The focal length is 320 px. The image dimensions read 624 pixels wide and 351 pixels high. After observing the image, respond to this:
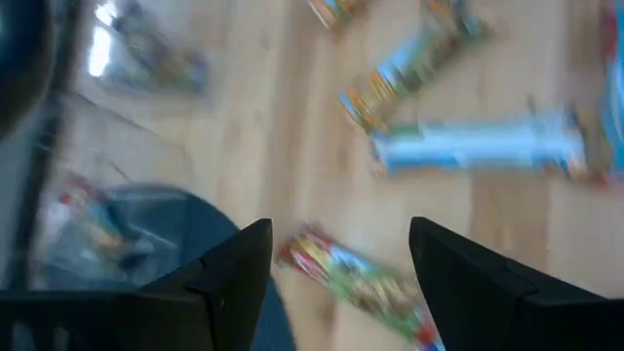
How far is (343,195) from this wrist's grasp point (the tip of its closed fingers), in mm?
144

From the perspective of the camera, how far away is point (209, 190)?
30.2cm

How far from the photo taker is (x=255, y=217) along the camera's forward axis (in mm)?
279

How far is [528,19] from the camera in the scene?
8.68 inches

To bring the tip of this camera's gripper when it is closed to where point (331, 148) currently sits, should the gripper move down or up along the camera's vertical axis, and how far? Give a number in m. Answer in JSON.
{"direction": "up", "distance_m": 0.044}

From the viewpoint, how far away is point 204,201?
0.990ft

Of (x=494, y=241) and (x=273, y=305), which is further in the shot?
(x=273, y=305)

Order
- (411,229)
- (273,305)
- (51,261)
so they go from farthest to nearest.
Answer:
(51,261)
(273,305)
(411,229)

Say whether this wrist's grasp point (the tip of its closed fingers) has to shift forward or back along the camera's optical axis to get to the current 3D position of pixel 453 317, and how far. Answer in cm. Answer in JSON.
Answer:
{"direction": "back", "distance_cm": 3.1}

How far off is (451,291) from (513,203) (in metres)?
0.162

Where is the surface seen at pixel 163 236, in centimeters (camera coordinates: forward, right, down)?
(31.2, -15.0, 5.7)

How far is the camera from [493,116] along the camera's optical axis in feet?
0.721

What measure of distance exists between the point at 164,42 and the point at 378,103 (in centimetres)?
24.8

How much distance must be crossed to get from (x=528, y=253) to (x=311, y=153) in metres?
0.170

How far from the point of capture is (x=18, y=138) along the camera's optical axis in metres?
0.391

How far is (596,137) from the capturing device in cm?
19.4

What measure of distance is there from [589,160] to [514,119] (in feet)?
0.165

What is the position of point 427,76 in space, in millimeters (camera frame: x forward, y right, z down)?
(234, 84, -76)

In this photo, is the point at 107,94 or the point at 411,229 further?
the point at 107,94

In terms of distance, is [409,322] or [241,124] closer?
[409,322]

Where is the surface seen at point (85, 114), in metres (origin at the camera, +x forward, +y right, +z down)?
(0.392, -0.287, -0.081)

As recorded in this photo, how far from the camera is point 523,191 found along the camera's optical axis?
0.679 feet

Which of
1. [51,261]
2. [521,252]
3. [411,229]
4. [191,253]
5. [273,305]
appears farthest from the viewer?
[51,261]

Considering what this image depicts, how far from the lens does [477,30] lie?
0.725 feet

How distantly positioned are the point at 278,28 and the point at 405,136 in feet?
0.549

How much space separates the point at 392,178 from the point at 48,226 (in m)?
0.415

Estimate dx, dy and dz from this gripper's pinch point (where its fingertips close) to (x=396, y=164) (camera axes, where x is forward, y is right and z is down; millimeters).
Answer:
(118, 49, -30)
